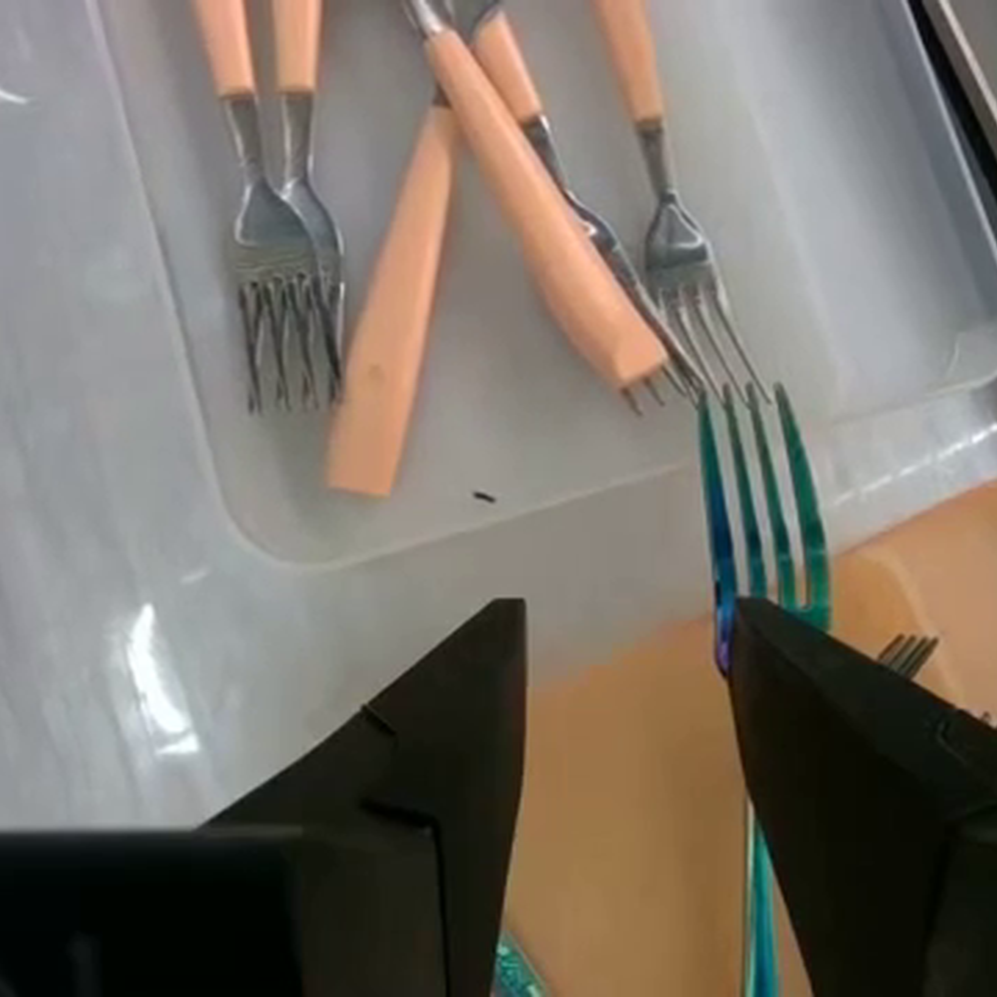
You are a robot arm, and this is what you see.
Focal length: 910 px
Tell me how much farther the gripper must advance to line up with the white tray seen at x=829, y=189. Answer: 0.193 meters in the pointing direction.
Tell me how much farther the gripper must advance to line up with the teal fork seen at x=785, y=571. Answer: 0.078 meters in the pointing direction.
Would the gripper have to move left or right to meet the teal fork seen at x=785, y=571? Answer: Right!
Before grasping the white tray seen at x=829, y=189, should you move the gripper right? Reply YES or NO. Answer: YES.
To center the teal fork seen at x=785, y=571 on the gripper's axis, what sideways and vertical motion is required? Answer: The gripper should go 0.036 meters to the right and 0.026 meters down.
